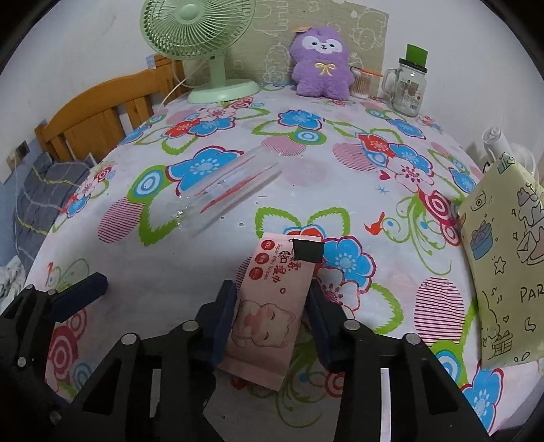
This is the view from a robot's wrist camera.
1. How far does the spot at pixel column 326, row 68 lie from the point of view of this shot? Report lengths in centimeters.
Estimated at 32.9cm.
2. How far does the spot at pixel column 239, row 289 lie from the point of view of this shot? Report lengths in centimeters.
Estimated at 12.9cm.
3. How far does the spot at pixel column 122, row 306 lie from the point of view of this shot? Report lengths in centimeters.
Estimated at 11.7cm.
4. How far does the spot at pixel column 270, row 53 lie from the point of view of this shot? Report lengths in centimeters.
Estimated at 40.3cm.
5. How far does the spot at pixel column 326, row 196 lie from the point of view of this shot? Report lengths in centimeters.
Estimated at 17.9cm.
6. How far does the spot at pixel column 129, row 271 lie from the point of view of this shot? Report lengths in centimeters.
Estimated at 13.5cm.
